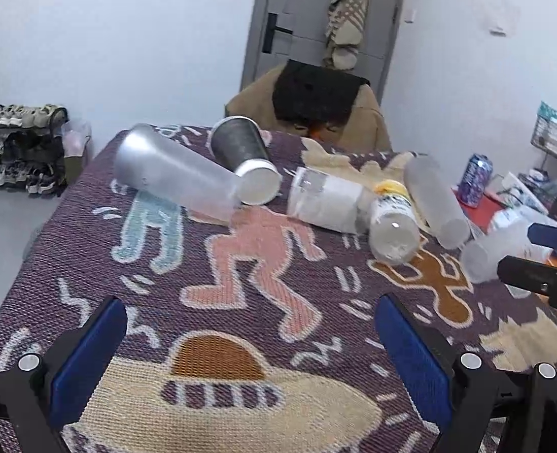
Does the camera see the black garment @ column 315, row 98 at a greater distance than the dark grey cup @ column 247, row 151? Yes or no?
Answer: Yes
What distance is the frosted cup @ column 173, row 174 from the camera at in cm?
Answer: Approximately 34.4 cm.
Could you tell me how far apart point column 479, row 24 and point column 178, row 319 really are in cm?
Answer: 155.8 cm
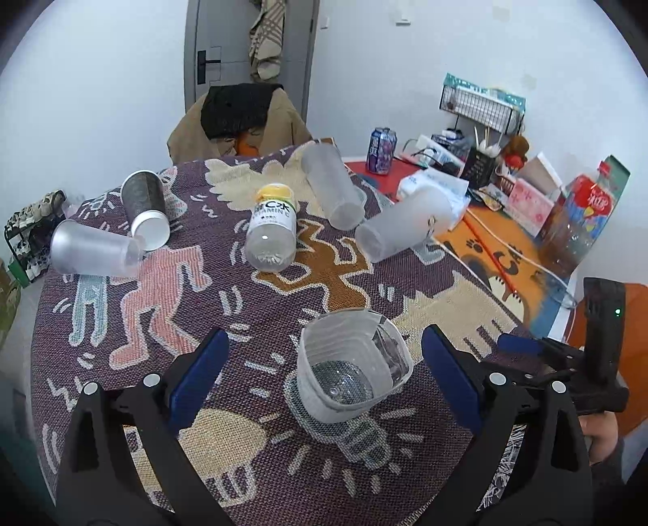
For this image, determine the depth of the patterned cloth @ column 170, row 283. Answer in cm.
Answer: Estimated at 27.7 cm.
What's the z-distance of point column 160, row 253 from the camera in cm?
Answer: That's 31.0 cm.
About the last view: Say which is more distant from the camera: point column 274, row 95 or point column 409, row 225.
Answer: Point column 274, row 95 is further away.
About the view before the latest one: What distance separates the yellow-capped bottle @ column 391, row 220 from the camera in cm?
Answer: Roughly 34.5 cm.
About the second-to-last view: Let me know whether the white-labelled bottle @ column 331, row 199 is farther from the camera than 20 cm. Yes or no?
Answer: Yes
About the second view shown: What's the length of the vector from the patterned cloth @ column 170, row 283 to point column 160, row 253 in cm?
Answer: Close to 6.8 cm.
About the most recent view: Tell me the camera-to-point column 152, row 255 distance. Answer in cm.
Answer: Approximately 30.5 cm.
